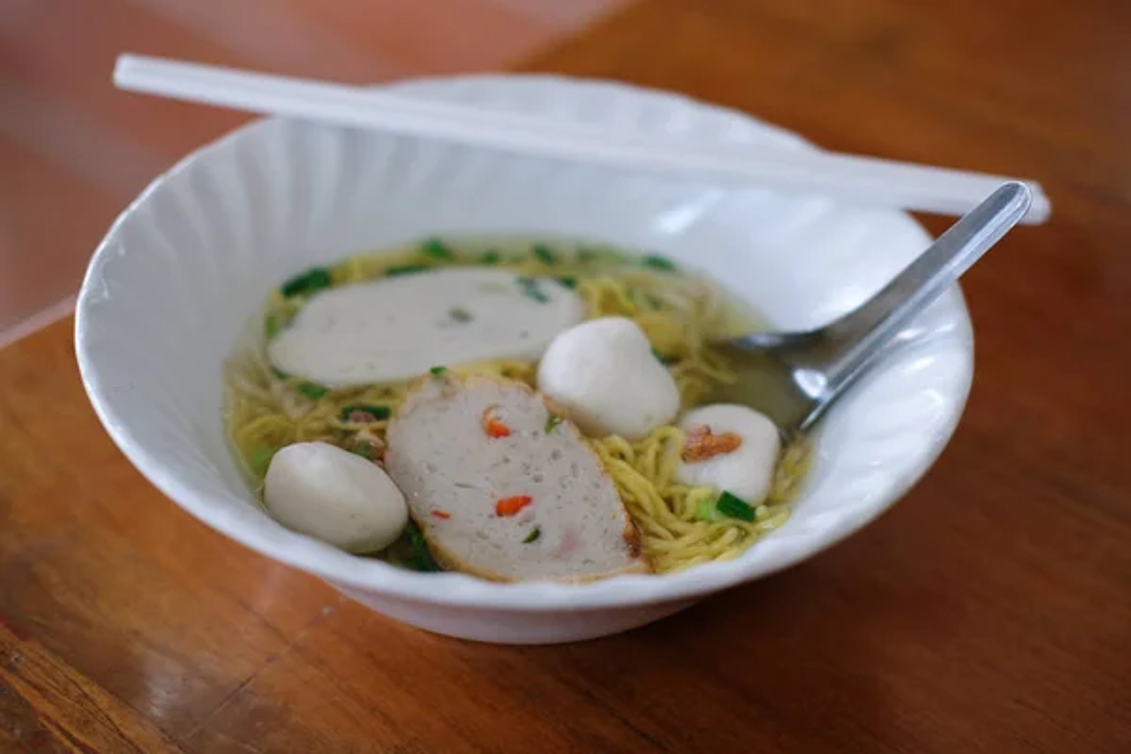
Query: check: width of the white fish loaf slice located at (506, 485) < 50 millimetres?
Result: Yes
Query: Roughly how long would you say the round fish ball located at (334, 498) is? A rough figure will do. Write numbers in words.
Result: Twenty-seven millimetres
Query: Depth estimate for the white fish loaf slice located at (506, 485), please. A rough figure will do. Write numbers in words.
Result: Three hundred forty-eight millimetres
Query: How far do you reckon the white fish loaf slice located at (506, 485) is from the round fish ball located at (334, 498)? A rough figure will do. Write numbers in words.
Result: Forty-one millimetres
